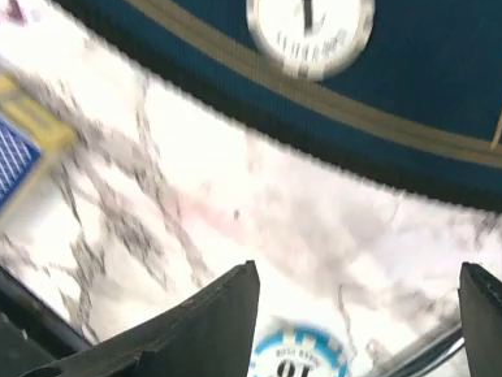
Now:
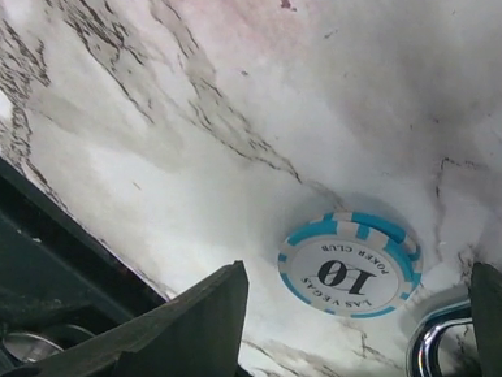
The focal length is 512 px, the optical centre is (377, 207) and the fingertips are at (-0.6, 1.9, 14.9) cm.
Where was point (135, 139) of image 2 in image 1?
[155, 301]
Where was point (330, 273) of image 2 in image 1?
[285, 370]
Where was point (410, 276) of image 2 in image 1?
[336, 365]
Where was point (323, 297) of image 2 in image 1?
out of view
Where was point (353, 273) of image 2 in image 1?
[299, 368]
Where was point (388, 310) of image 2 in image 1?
out of view
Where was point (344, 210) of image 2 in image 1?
[288, 327]
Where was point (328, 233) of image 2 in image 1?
[278, 342]
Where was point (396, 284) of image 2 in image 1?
[327, 371]
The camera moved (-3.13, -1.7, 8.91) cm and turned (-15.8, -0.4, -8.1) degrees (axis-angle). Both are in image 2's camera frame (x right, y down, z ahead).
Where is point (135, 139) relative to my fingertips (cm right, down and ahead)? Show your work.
Same point in image 1: (155, 301)
Lens distortion: small
Corrected for the turn = (155, 301) rotated by (15.8, 0.4, 8.1) degrees = (159, 127)
Parallax in x = 159 - 135 = 24 px
Pixels from centre = 159 - 377 = -218 px
Depth = (focal length * move right - pixels from centre * move ahead) / parallax = (512 * (-3.13) - (-218) * 8.91) / 24 = (-1602.56 - (-1942.38)) / 24 = 339.82 / 24 = 14.2 cm
Right of the camera = (x - centre x) * depth / focal length = (135 - 377) * 14.2 / 512 = -6.7 cm
Down from the camera = (y - centre y) * depth / focal length = (139 - 207) * 14.2 / 512 = -1.9 cm
Offset = (right, down, depth) - fingertips = (-6.7, -1.9, 14.2) - (-0.6, 1.9, 14.9) = (-6.1, -3.8, -0.7) cm
Would the fingertips close on that exact spot? no
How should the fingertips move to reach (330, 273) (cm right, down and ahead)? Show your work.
Same point in image 1: (285, 370)
Lens distortion: small
Corrected for the turn = (285, 370) rotated by (15.8, 0.4, 8.1) degrees = (281, 210)
Parallax in y = 210 - 273 = -63 px
Pixels from centre = 210 - 207 = 3 px
Depth = (focal length * move down - pixels from centre * move ahead) / parallax = (512 * (-1.7) - 3 * 8.91) / (-63) = (-870.4 - 26.73) / (-63) = -897.13 / (-63) = 14.2 cm
Right of the camera = (x - centre x) * depth / focal length = (330 - 377) * 14.2 / 512 = -1.3 cm
Down from the camera = (y - centre y) * depth / focal length = (273 - 207) * 14.2 / 512 = 1.8 cm
Offset = (right, down, depth) - fingertips = (-1.3, 1.8, 14.2) - (-0.6, 1.9, 14.9) = (-0.7, -0.1, -0.7) cm
Would the fingertips close on that exact spot? yes
